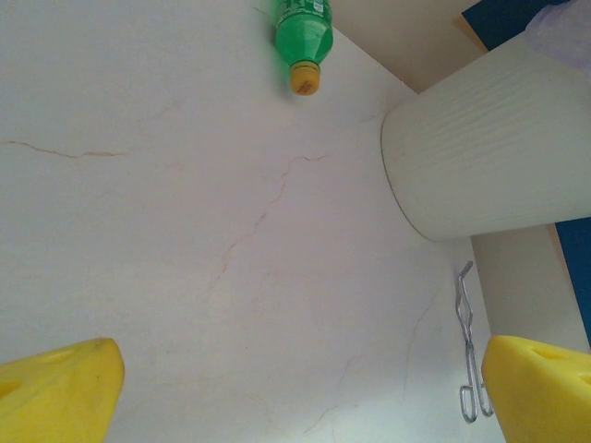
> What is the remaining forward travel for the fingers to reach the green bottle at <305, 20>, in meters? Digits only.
0.338
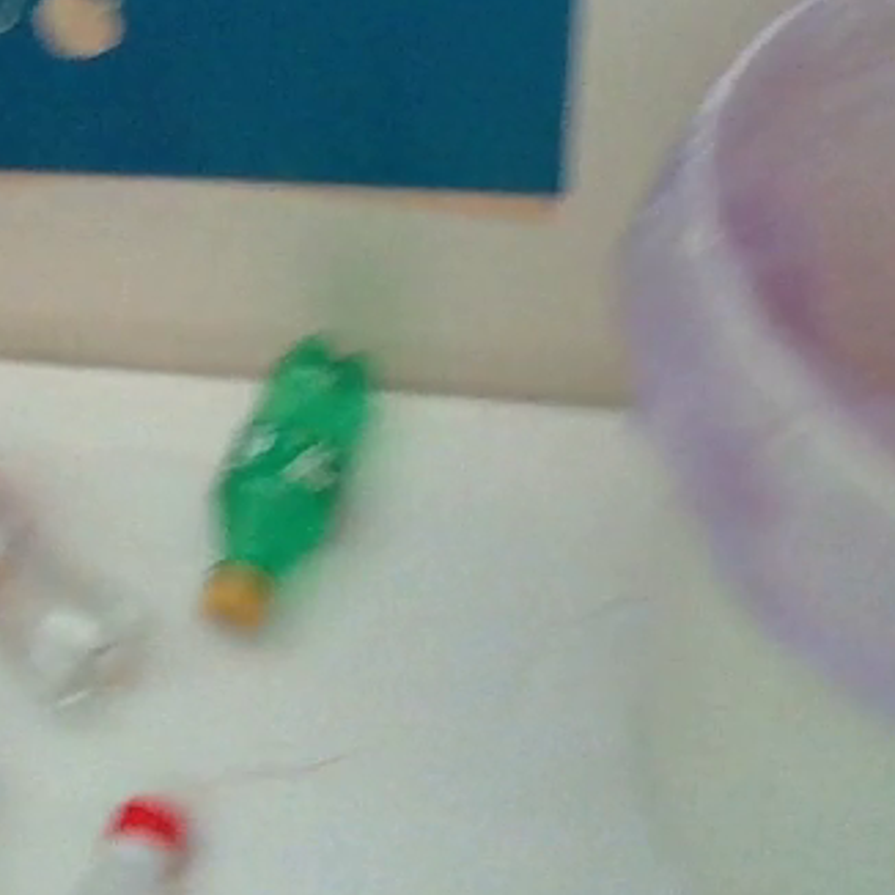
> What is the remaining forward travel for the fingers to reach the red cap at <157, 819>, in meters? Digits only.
0.255
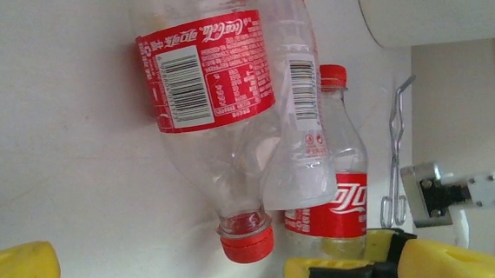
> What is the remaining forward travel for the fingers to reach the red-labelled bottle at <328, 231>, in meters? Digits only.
0.114
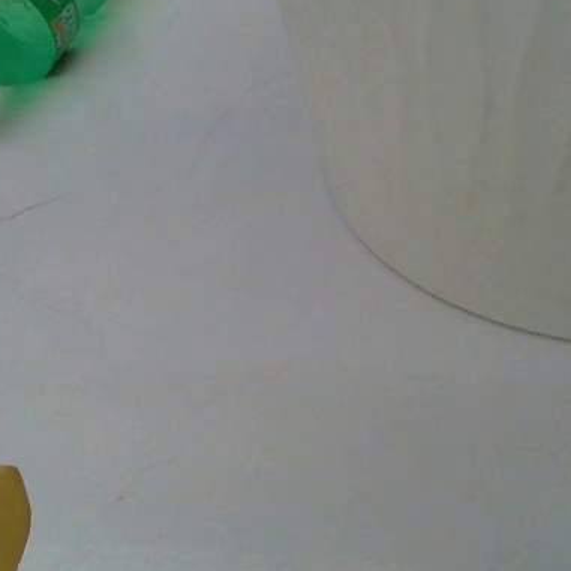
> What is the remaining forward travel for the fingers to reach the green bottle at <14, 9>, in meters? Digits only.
0.260
